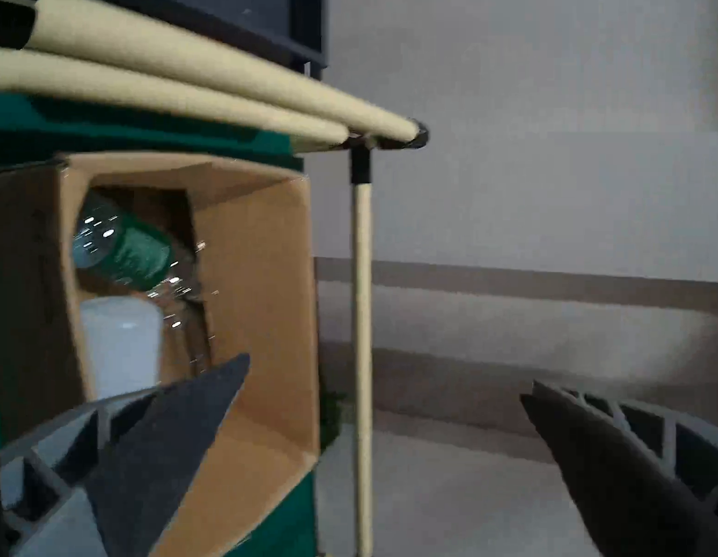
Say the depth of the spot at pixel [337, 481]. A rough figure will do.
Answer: 2.6 meters.
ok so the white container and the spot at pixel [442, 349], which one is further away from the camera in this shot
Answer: The spot at pixel [442, 349].
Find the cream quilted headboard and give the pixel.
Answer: I don't see the cream quilted headboard anywhere in the frame.
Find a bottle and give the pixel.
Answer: [121, 246]
